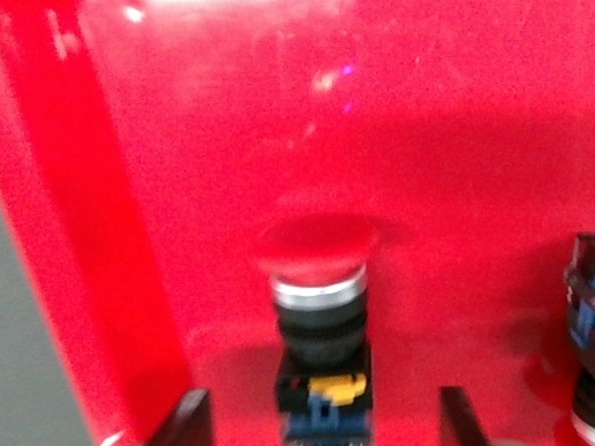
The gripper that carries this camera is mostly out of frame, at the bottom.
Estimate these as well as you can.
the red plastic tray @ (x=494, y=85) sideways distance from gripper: right 2.0 inches
